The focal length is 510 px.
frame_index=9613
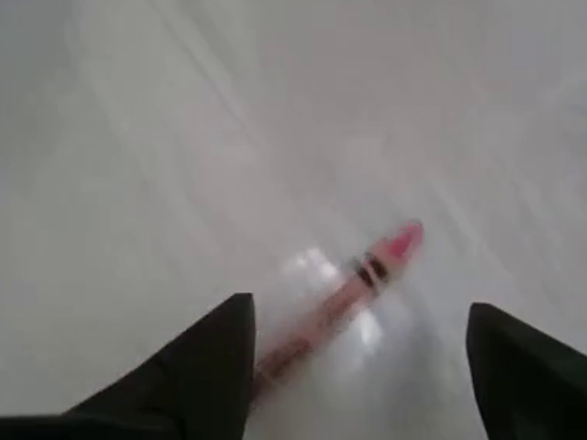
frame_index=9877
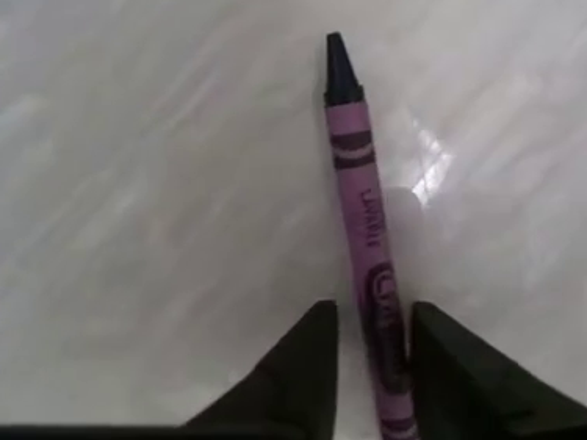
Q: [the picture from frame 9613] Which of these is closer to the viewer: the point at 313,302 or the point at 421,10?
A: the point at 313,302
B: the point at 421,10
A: A
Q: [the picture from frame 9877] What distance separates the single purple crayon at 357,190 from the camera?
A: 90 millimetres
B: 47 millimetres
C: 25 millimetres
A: A
